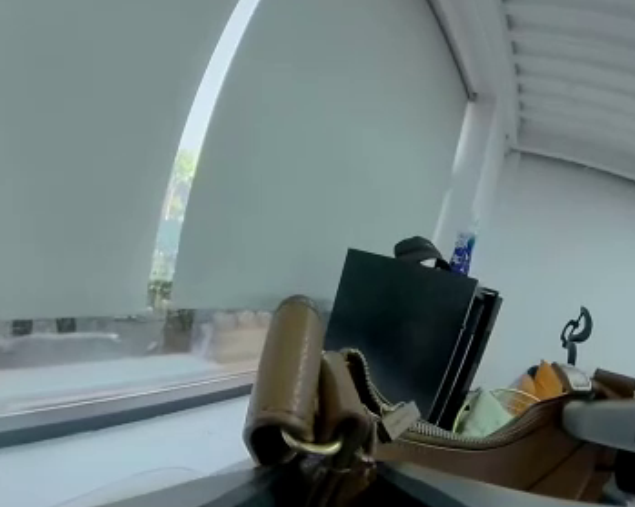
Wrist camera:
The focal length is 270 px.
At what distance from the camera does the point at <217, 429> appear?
The camera is 0.72 m from the point at <217, 429>.
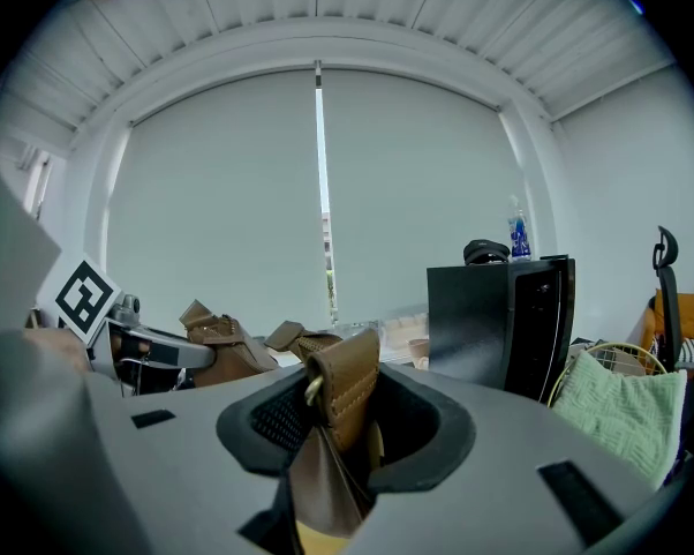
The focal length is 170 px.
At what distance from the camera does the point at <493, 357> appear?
The camera is 0.35 m from the point at <493, 357>.
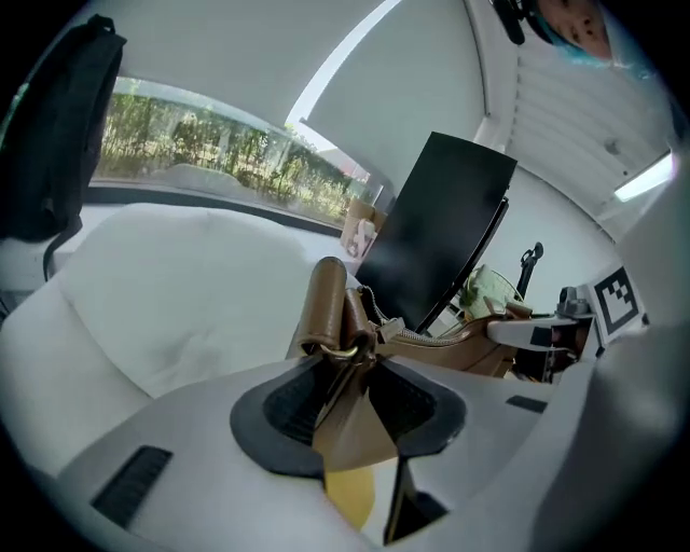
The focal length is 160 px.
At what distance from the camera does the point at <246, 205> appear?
The camera is 0.54 m from the point at <246, 205>.
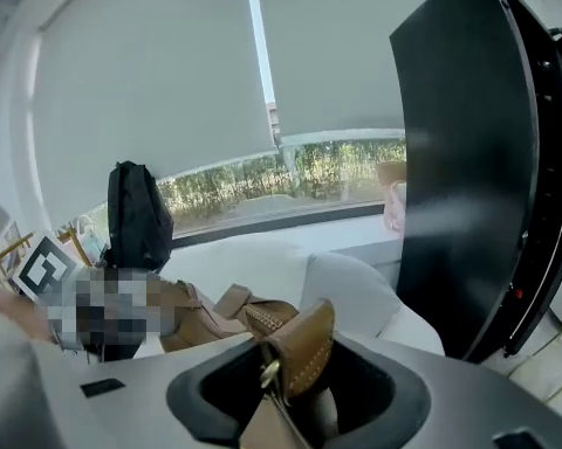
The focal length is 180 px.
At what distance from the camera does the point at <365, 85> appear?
The camera is 0.57 m from the point at <365, 85>.
